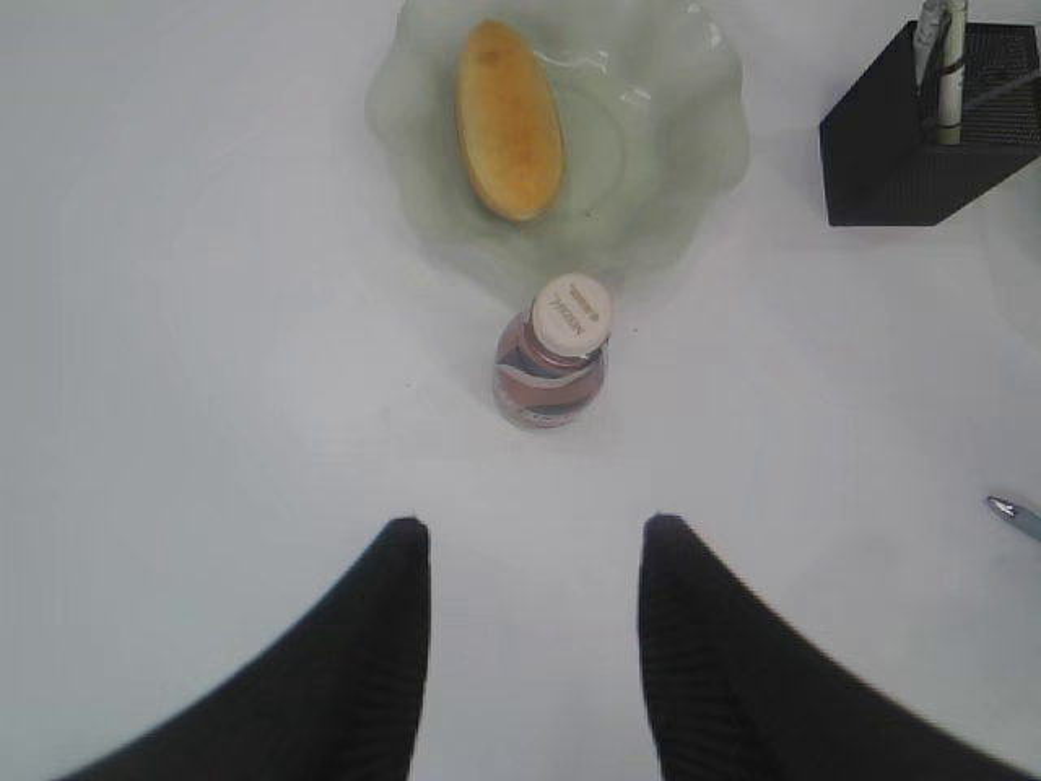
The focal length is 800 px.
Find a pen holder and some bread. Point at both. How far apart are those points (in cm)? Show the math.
Pen holder: at (890, 174), depth ≈ 44.4 cm
Bread: at (511, 139), depth ≈ 44.1 cm
Offset in the image plane ≈ 21.0 cm
Depth offset = 44.4 − 44.1 = 0.3 cm
Straight-line distance = √(offset in the image plane² + depth offset²) = √(21.0² + 0.3²) = 21.0 cm
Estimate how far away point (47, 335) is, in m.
0.465
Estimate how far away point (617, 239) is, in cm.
48.6
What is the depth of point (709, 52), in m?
0.480
